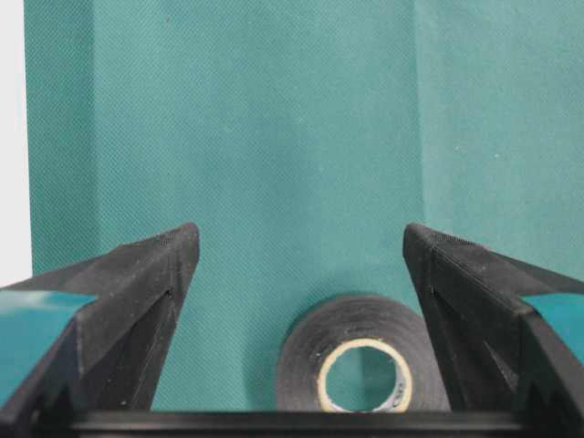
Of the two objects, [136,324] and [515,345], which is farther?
[136,324]

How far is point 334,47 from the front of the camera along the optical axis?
0.249 metres

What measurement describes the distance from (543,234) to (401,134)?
74 millimetres

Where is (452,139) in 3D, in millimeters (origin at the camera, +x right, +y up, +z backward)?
(72, 33, -248)

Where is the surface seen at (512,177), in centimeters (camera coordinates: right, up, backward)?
(9.8, 1.6, -24.7)

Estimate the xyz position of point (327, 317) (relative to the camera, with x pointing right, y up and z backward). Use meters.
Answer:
(0.017, -0.040, -0.227)

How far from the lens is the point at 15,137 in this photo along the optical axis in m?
0.207

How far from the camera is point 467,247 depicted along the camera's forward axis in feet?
0.448

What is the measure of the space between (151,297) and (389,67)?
16.4 cm

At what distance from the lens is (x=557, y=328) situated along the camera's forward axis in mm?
91

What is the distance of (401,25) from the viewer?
0.249 m

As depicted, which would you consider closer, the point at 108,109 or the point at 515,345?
the point at 515,345

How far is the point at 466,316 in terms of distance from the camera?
0.395 ft

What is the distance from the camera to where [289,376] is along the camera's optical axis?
226 mm

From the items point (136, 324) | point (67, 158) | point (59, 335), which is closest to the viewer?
point (59, 335)

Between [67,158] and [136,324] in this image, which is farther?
[67,158]

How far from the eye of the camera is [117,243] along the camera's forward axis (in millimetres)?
244

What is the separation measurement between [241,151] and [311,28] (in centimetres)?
6.1

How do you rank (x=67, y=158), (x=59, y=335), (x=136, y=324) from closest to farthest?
(x=59, y=335), (x=136, y=324), (x=67, y=158)

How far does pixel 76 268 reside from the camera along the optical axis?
118 mm

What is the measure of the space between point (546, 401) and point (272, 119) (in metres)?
0.178

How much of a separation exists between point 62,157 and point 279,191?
93 millimetres

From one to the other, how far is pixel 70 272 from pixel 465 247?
0.088 m
